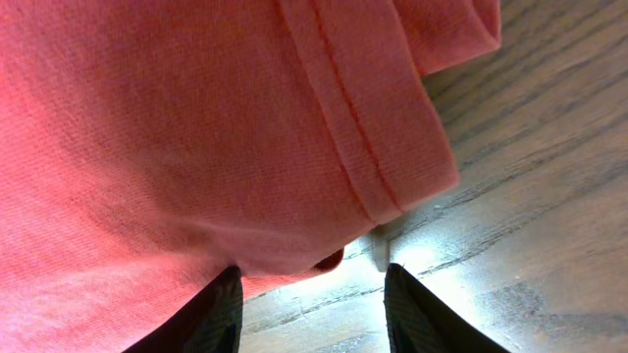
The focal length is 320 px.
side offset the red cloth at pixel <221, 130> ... 18 mm left
